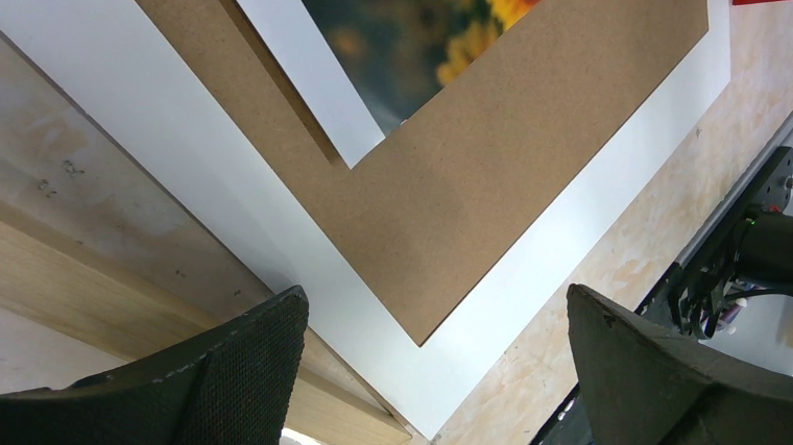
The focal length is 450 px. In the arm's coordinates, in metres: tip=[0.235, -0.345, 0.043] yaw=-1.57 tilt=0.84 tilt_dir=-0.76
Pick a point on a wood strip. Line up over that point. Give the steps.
Wood strip: pixel (54, 282)
Going straight down, the gripper lands at: (386, 270)
Error right in the picture ≈ -0.095 m
Error up in the picture ≈ 0.021 m (measured parallel to the ground, though from here the point appears below the landing spot)
Picture right, in the arm's axes = (cos(yaw), sin(yaw)) = (cos(-1.57), sin(-1.57)) = (0.001, -1.000)
Picture up, in the arm's axes = (-sin(yaw), cos(yaw)) = (1.000, 0.001)
Move = error right × picture right + error up × picture up = -0.095 × (0.001, -1.000) + 0.021 × (1.000, 0.001) = (0.021, 0.095) m
Goal = tip + move = (0.235, -0.345) + (0.021, 0.095) = (0.256, -0.250) m
Distance to move = √(0.021² + 0.095²) = 0.097 m
Lined up to begin with (within 0.02 m)? 0.097 ≥ 0.02, so no
